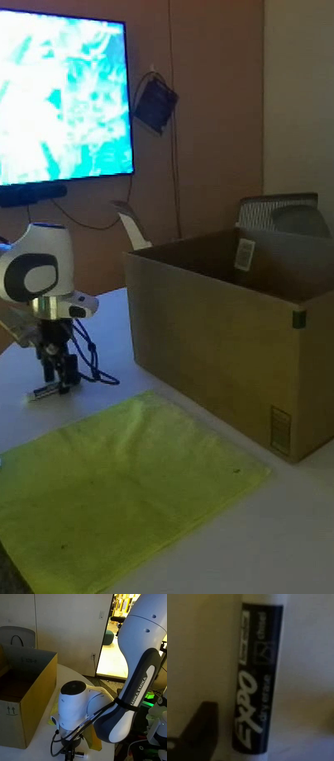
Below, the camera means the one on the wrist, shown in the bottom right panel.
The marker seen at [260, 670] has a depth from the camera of 140 millimeters.
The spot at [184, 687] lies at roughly 154 millimeters from the camera.
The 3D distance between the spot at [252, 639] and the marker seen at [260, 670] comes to 13 millimeters.
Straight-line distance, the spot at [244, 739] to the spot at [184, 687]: 36 millimeters.
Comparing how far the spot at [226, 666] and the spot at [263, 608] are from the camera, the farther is the spot at [226, 666].
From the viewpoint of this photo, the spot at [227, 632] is 150 millimeters away.
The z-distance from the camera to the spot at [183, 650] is 149 millimeters.
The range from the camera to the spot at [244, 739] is 151 millimeters.
